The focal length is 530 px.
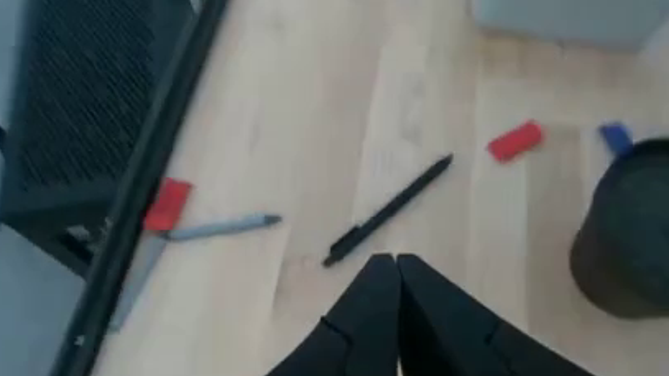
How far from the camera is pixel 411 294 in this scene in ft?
0.281

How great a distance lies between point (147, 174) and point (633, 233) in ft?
1.185

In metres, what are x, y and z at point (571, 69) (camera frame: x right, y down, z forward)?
(0.232, -0.116, 0.515)

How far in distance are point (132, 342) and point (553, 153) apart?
0.379m

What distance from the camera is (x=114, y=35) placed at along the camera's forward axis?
3.058 feet

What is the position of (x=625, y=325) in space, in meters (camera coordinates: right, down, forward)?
(0.221, 0.105, 0.396)

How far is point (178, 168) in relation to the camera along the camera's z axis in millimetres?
456

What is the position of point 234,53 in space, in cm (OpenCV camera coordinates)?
(-9.7, -13.1, 51.9)

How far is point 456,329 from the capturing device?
0.072 m

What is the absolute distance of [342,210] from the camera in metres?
0.439

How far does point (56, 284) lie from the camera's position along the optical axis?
128.6 cm

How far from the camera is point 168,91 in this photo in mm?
476

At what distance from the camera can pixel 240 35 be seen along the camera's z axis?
53.0 cm

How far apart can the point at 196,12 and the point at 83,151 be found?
39.0 centimetres

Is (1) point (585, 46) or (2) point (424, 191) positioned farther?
(1) point (585, 46)

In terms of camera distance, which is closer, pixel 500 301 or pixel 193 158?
pixel 500 301

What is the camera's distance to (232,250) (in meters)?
0.421

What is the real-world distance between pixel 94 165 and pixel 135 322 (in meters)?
0.472

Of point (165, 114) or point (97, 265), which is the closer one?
point (97, 265)

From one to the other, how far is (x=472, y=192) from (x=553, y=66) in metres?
0.172

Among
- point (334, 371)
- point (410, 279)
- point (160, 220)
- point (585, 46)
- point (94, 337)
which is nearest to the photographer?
point (334, 371)

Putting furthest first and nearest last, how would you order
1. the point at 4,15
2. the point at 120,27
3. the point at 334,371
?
the point at 4,15 → the point at 120,27 → the point at 334,371

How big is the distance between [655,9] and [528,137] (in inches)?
6.57
